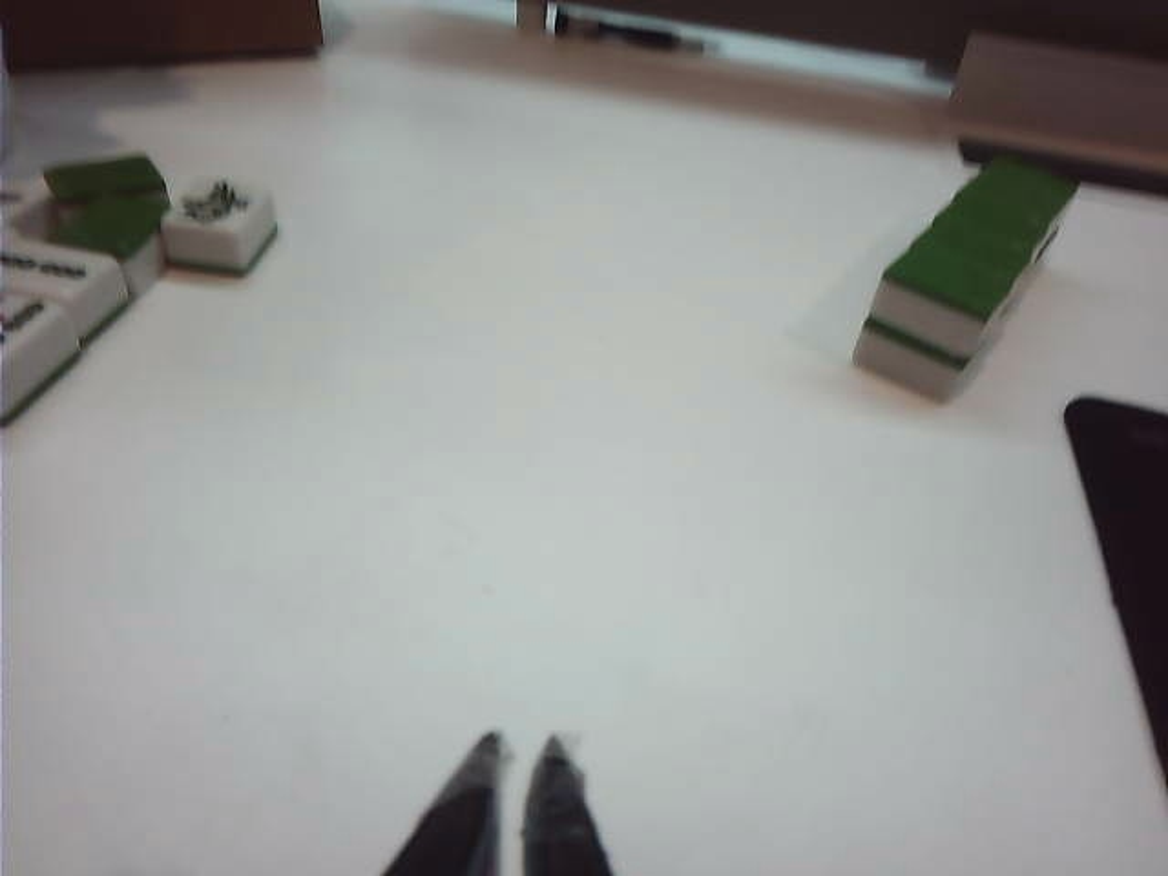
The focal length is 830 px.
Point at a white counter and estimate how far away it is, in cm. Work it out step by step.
Location: (550, 457)
Opposite edges: (11, 438), (1063, 438)
Apparent span = 1063 - 11 = 1052 px
Actual span ≈ 38.3 cm
Depth = focal length * actual span / apparent span = 830 * 38.3 / 1052 = 30.2 cm
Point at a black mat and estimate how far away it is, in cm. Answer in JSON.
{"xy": [1121, 548], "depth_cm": 28.5}
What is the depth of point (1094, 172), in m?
0.56
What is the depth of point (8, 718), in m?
0.20
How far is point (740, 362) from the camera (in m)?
0.35
